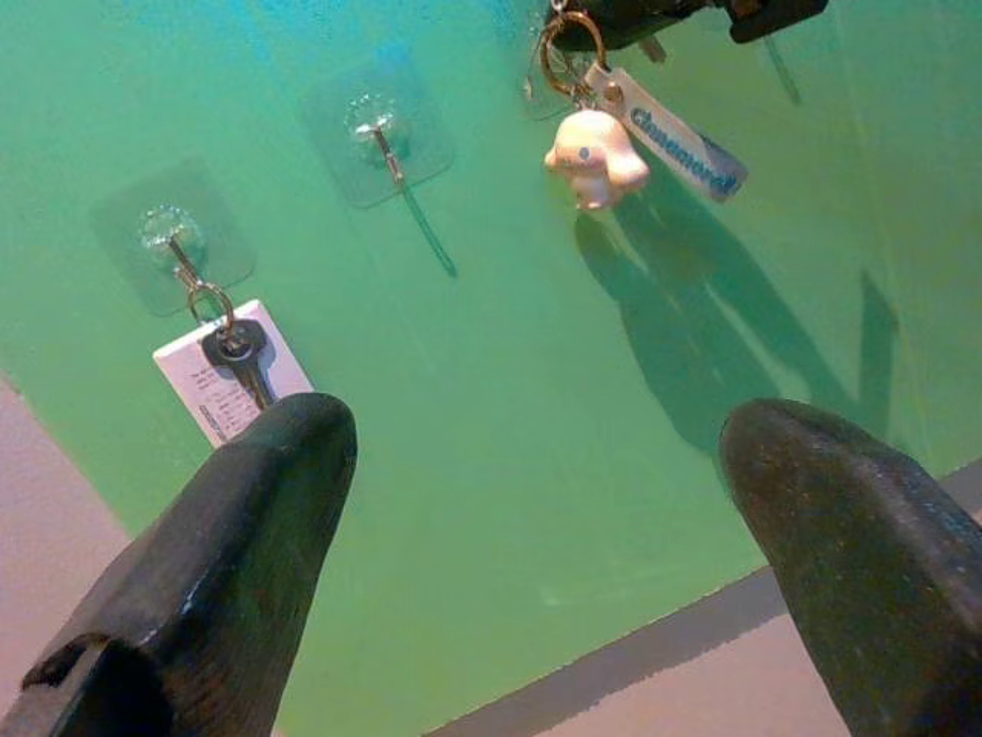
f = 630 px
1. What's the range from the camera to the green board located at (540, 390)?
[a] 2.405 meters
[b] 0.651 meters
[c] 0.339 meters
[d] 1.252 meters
c
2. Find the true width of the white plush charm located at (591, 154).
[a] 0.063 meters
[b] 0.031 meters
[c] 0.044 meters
b
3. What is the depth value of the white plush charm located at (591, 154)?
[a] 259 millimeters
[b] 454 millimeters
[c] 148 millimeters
a
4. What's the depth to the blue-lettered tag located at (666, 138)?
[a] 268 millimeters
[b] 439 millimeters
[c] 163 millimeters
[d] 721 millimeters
a
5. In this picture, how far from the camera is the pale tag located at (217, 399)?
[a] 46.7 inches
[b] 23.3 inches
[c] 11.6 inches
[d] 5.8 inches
c
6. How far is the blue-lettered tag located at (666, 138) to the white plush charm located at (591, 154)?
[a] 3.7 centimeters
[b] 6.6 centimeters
a
